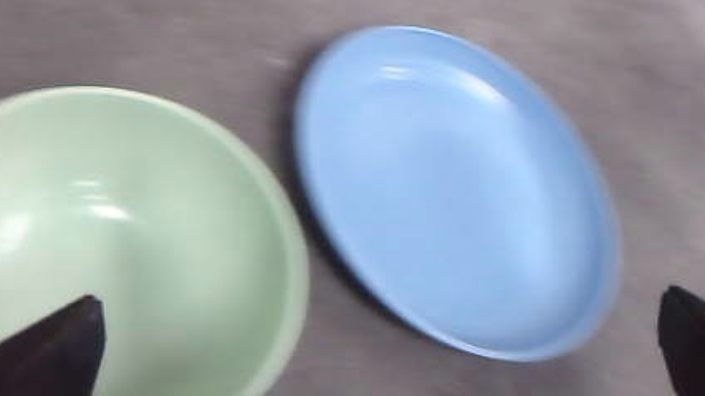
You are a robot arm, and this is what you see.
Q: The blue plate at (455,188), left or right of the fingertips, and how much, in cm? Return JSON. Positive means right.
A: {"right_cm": 4.0}
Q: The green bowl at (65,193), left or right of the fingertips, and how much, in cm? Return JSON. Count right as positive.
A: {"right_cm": -13.3}
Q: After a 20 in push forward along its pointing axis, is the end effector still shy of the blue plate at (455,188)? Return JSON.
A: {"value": false}
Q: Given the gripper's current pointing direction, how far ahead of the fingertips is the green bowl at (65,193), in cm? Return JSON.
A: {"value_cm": 17.7}
